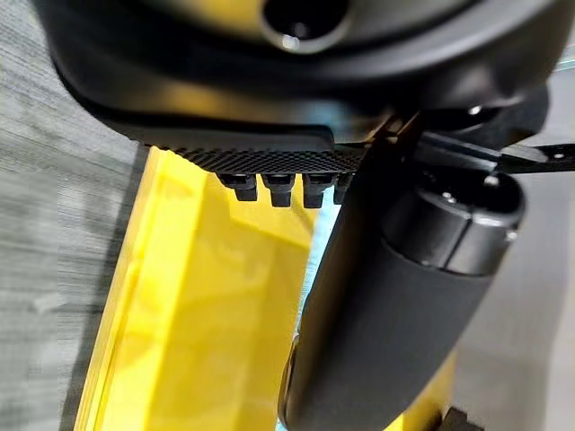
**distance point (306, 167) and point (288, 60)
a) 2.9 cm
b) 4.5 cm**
b) 4.5 cm

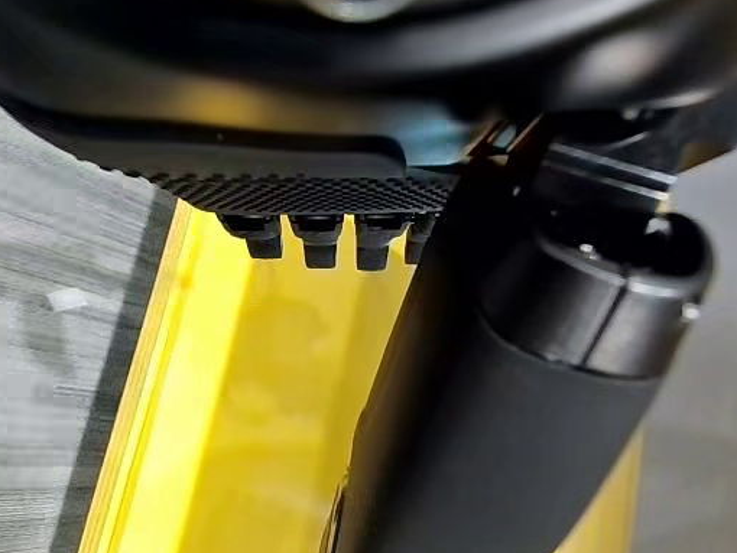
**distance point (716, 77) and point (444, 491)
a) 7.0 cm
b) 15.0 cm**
a) 7.0 cm

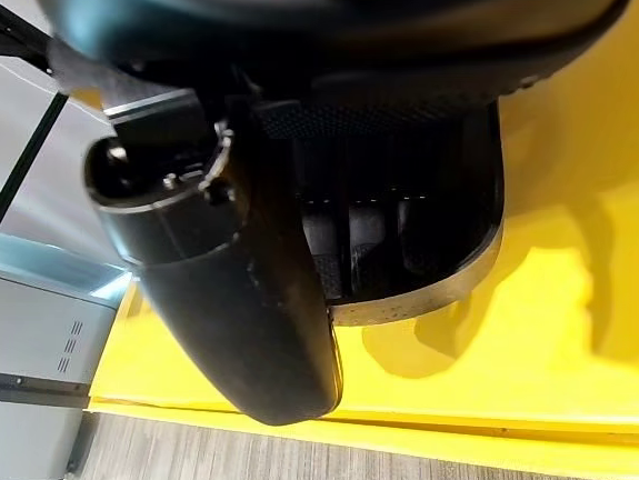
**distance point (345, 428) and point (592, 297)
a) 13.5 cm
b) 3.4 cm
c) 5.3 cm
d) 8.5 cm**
a) 13.5 cm

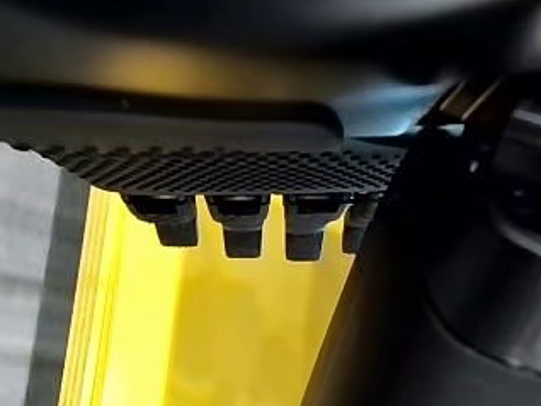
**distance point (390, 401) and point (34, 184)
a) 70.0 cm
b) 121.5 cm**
a) 70.0 cm

